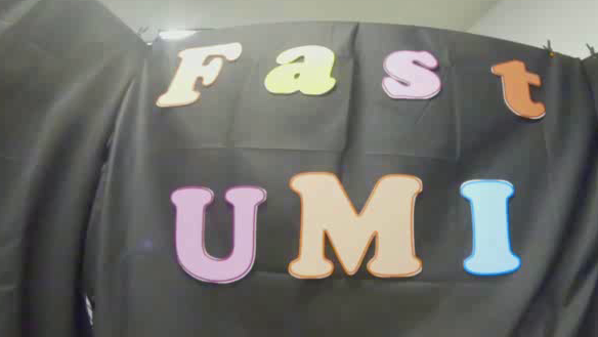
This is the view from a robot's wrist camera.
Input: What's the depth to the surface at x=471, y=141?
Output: 36.1 in
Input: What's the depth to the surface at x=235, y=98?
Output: 42.7 in
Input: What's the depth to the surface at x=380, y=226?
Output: 34.6 in
